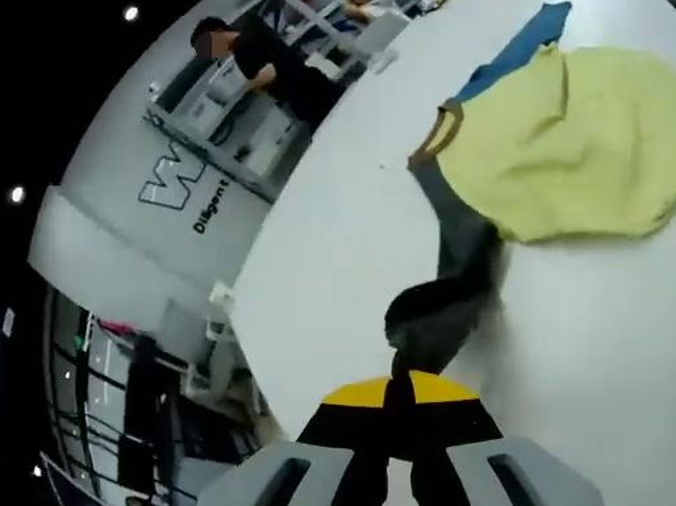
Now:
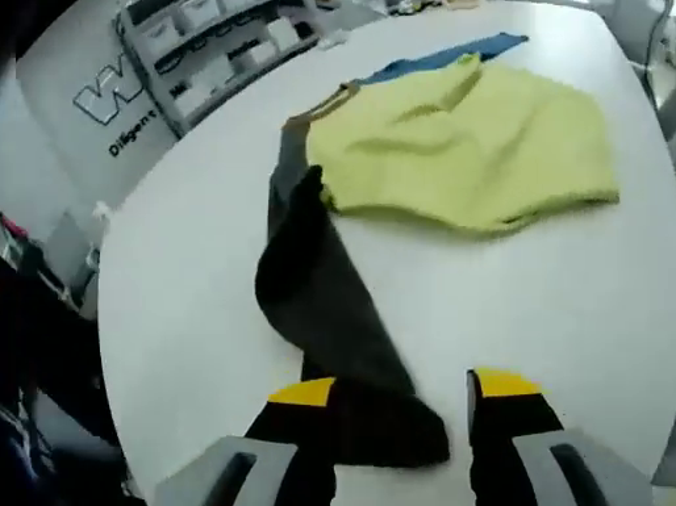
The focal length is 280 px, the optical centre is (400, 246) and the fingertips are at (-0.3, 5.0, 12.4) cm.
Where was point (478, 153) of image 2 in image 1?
[612, 155]
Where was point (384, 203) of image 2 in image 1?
[562, 229]
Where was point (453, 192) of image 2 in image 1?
[608, 202]
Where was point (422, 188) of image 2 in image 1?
[584, 205]
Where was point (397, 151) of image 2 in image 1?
[544, 172]
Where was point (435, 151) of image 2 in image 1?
[578, 164]
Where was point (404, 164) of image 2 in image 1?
[557, 184]
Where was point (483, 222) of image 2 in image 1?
[641, 226]
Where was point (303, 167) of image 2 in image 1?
[463, 207]
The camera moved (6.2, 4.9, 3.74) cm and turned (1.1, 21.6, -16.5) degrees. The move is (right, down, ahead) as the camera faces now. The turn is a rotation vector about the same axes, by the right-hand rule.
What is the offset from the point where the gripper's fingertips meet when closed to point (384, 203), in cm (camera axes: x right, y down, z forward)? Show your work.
Same point in image 1: (562, 229)
Lens distortion: too large to triangulate
Estimated depth ~ 20.8 cm
Right of the camera = (x - centre x) * depth / focal length = (384 - 400) * 20.8 / 280 = -1.2 cm
Down from the camera = (y - centre y) * depth / focal length = (203 - 246) * 20.8 / 280 = -3.2 cm
From the fingertips = (right, down, depth) - fingertips = (-1.2, -3.2, 20.8) - (-0.3, 5.0, 12.4) = (-0.9, -8.2, 8.4) cm
Between the fingers? no
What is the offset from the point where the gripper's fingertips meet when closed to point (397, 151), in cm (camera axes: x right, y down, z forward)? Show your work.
Same point in image 1: (544, 172)
Lens distortion: significant, but it mostly cancels in the depth
With the camera's turn undone = (544, 172) rotated by (-1.1, -21.6, 16.5) degrees = (441, 210)
Shift in y = 210 - 151 = 59 px
Pixels from centre = 210 - 246 = -36 px
Depth = (focal length * move down - pixels from centre * move ahead) / shift = (280 * 4.9 - (-36) * 3.74) / 59 = (1372 - (-134.64)) / 59 = 1506.64 / 59 = 25.5 cm
Right of the camera ~ -0.2 cm
Down from the camera ~ -8.9 cm
From the fingertips = (right, down, depth) - fingertips = (-0.2, -8.9, 25.5) - (-0.3, 5.0, 12.4) = (0.1, -13.9, 13.1) cm
Between the fingers? no
